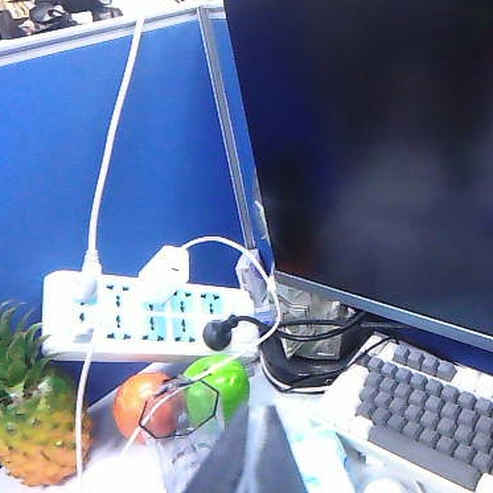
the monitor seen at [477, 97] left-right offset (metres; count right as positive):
0.120
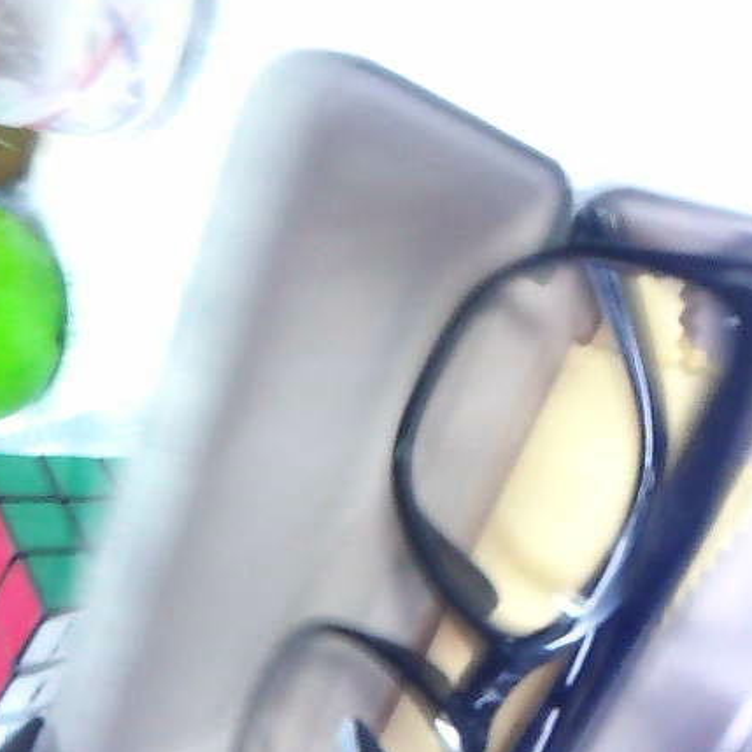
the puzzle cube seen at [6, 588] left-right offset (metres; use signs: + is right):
-0.055
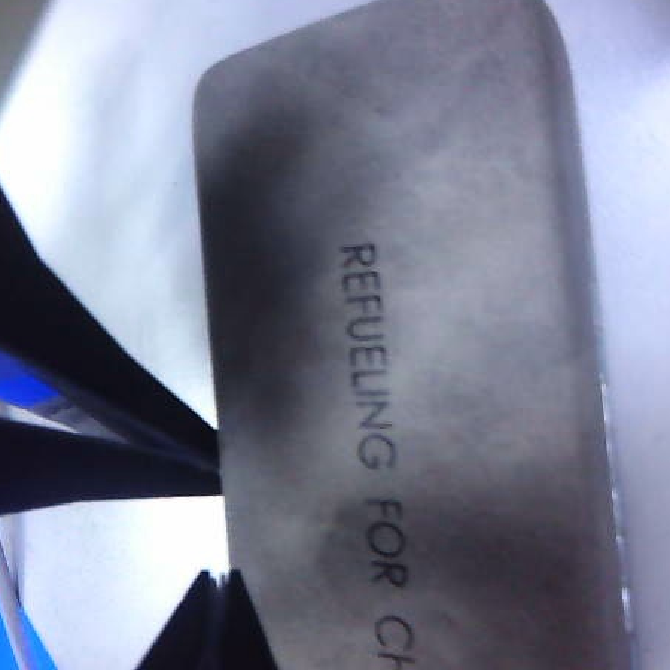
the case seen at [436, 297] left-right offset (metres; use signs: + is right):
0.032
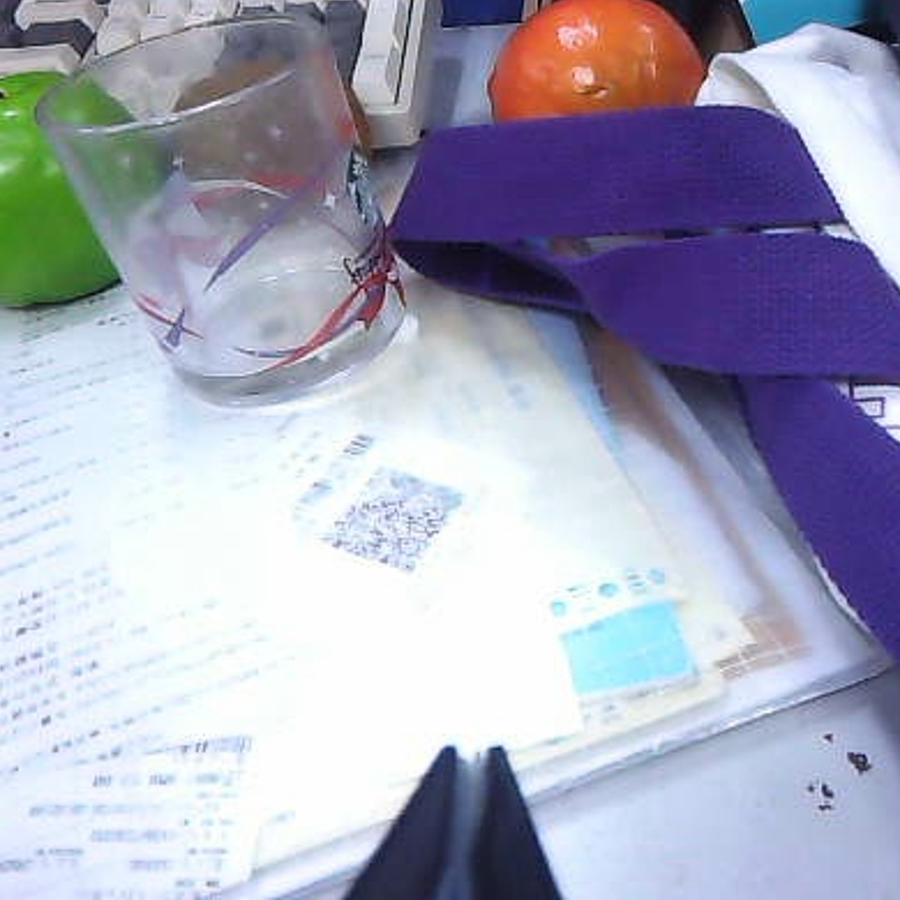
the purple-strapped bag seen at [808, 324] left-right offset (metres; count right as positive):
0.061
